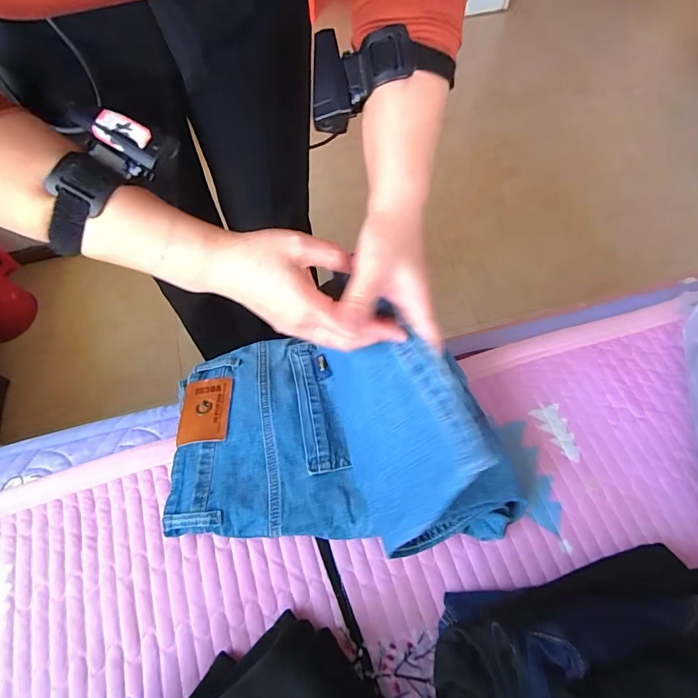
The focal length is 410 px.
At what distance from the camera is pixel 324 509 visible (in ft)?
1.25

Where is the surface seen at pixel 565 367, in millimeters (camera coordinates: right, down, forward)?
(248, 21, 469)

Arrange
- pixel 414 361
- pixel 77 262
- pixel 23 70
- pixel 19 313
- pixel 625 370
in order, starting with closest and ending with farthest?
1. pixel 414 361
2. pixel 23 70
3. pixel 625 370
4. pixel 19 313
5. pixel 77 262

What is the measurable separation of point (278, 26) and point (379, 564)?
1.835ft

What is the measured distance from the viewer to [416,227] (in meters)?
0.32

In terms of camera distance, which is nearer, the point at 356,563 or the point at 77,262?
the point at 356,563

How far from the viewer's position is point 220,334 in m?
0.81

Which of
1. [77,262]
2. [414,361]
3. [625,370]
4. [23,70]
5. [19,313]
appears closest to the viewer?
[414,361]

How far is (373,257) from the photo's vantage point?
11.73 inches

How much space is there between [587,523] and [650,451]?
10.8 cm

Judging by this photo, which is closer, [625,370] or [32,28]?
[32,28]

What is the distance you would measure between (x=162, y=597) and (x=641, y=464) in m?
0.48

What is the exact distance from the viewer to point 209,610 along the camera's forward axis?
1.187 feet

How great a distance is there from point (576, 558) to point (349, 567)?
0.710 ft

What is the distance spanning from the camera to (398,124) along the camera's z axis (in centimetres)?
30.7

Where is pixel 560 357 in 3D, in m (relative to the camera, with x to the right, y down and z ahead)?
(0.245, 0.009, 0.473)

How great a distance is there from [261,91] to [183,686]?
23.49 inches

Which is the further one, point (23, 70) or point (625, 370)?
point (625, 370)

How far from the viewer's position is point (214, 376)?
462 mm

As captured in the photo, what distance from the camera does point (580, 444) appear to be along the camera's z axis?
429 mm

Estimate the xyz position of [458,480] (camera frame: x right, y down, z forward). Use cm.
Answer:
(7.8, 9.4, 29.0)

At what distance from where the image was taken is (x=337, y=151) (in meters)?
1.27

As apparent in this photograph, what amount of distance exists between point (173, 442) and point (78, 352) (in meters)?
0.82
